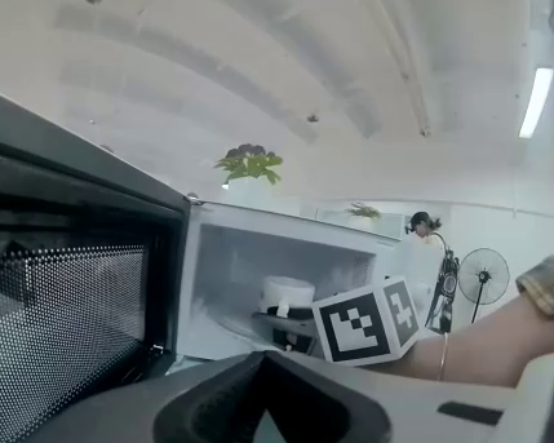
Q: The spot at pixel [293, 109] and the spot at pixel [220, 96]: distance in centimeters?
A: 138 cm
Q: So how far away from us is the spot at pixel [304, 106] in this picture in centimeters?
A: 339 cm
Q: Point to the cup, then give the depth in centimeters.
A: [287, 297], 29 cm
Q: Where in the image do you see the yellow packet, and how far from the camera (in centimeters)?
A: no yellow packet visible
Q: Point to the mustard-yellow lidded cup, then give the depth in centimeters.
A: not found
